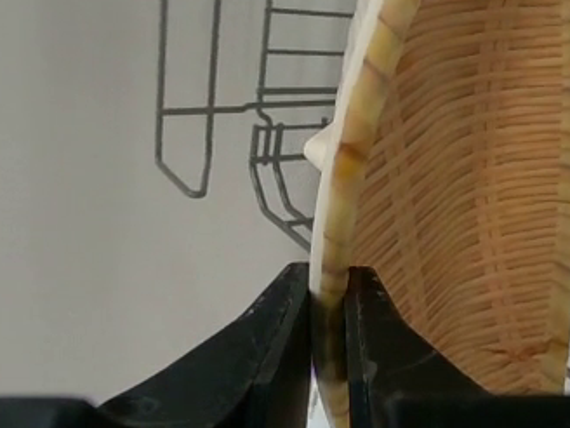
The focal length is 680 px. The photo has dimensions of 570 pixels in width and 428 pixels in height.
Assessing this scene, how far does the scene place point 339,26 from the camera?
1.701 feet

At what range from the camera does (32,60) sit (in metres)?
0.525

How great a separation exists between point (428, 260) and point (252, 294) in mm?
536

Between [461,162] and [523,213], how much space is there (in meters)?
0.026

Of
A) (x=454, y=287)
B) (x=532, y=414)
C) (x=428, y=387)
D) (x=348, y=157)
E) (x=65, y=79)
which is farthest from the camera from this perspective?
(x=65, y=79)

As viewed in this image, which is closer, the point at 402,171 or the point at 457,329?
the point at 402,171

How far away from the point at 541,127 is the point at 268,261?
0.540 meters

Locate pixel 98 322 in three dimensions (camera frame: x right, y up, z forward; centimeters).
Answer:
(-16.9, -9.9, 64.6)

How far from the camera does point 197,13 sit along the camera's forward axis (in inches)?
22.09

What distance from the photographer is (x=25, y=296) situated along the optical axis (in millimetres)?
603

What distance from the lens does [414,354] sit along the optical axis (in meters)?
0.091

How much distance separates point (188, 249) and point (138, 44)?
7.80 inches

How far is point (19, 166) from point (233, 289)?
240 millimetres

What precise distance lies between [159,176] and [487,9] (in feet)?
1.577

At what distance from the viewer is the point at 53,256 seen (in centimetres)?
60.0

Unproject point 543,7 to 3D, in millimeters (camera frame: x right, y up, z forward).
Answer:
(64, 51, 161)

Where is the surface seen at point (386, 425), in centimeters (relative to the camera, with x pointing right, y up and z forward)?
(0.6, -1.3, 4.1)

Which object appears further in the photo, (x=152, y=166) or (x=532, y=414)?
(x=152, y=166)

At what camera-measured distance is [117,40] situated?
54.5cm

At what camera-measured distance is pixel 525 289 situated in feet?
0.637

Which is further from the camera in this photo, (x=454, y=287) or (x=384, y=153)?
(x=454, y=287)

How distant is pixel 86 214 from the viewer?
1.956 feet

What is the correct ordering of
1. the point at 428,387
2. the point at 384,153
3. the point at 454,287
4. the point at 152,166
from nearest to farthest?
the point at 428,387 < the point at 384,153 < the point at 454,287 < the point at 152,166
